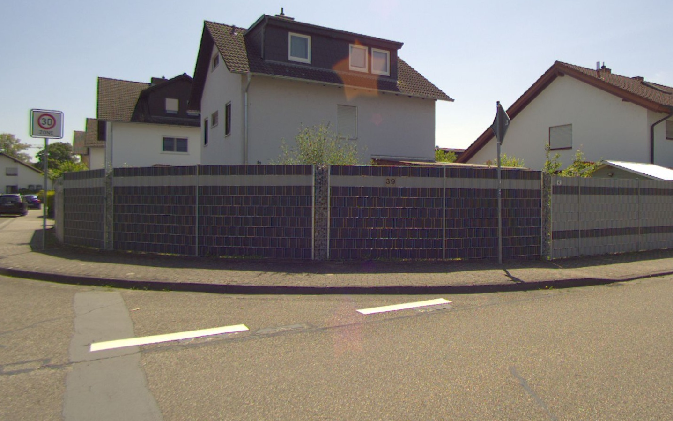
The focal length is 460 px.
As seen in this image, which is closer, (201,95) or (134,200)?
(134,200)

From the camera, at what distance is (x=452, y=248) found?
30.9 ft

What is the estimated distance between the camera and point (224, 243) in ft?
31.6

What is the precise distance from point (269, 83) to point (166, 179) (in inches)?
337

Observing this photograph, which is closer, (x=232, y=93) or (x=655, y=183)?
(x=655, y=183)

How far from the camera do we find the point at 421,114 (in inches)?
819

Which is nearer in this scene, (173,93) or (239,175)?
(239,175)

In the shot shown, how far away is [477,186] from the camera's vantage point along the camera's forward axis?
31.4 feet

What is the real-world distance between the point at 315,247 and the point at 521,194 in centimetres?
465

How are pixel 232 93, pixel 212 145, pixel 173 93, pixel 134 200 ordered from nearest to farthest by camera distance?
pixel 134 200, pixel 232 93, pixel 212 145, pixel 173 93

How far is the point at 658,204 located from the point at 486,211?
651cm

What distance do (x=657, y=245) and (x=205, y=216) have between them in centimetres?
1183

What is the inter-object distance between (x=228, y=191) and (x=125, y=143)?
2770 centimetres

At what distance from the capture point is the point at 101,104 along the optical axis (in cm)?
3371

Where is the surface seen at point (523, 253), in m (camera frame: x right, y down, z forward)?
(4.12, 0.91, 9.95)

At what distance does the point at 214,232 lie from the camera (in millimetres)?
9708

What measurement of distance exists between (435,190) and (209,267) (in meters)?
4.55

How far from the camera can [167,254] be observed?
32.6 ft

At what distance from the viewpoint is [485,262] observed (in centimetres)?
884

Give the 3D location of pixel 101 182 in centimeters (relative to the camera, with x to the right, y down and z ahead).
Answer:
(-541, -64, 1111)

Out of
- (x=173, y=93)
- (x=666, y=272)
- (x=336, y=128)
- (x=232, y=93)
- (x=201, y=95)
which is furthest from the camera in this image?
(x=173, y=93)

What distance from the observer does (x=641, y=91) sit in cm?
2062

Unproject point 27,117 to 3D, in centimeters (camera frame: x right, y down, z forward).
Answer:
(-873, -254, 1370)
